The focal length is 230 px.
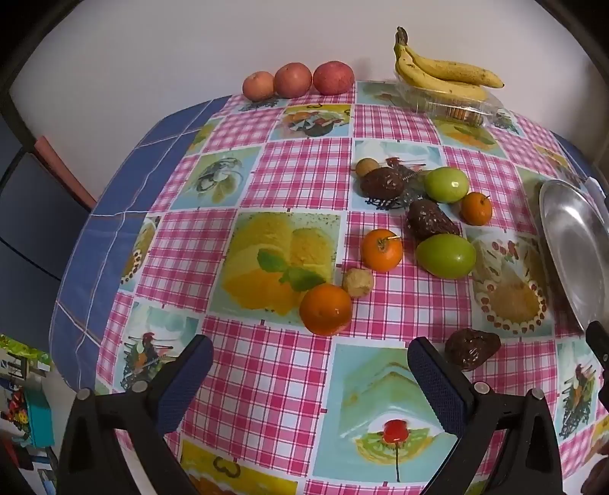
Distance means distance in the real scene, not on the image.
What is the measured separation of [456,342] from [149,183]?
490 millimetres

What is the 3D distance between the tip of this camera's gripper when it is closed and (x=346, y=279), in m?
0.065

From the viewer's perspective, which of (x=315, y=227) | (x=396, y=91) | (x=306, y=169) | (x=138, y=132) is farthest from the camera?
(x=138, y=132)

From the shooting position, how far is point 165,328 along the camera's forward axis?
209mm

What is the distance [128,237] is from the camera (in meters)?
0.285

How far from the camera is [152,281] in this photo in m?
0.238

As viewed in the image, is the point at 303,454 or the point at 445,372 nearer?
the point at 445,372

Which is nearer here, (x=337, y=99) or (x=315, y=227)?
(x=315, y=227)

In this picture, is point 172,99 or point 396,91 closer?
point 396,91

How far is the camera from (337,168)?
0.261 meters

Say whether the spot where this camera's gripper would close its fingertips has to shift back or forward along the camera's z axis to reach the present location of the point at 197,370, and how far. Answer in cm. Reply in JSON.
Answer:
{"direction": "back", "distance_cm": 5.0}

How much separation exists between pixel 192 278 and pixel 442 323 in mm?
247

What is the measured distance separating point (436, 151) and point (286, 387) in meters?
0.318

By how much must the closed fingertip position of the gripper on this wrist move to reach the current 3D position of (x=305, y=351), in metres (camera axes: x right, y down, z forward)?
(-0.002, 0.033, 0.050)

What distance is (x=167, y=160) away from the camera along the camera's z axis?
1.166ft

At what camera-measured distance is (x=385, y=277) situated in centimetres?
19.7

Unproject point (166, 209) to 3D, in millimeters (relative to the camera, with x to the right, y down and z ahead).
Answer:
(-205, -85, 288)

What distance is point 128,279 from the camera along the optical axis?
24.8 cm

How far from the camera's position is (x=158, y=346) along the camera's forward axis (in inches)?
7.88

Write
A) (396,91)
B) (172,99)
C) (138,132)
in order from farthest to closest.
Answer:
(138,132), (172,99), (396,91)

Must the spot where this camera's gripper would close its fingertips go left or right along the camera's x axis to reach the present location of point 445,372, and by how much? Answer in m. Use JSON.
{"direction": "right", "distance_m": 0.051}

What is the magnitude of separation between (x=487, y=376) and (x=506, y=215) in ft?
0.606

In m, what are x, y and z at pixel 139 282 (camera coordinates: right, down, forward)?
(-0.216, 0.019, 0.242)

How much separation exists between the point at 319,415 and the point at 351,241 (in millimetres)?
155

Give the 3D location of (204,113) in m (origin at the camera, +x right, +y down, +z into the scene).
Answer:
(-0.242, -0.360, 0.421)

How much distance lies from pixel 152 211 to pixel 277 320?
0.269 m

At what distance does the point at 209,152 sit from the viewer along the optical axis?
327mm
